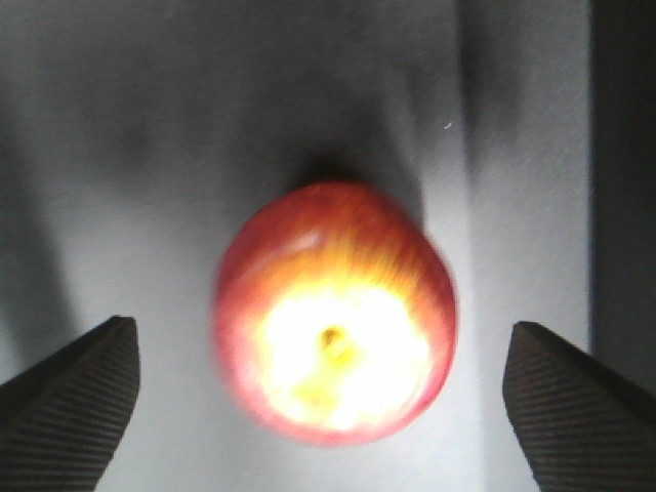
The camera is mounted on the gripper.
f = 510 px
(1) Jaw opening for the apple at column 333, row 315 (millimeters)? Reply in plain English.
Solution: To fit around the apple at column 333, row 315, the fingers should spread 69 mm.
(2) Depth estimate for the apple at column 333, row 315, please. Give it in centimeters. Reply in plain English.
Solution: The depth of the apple at column 333, row 315 is 13.8 cm.
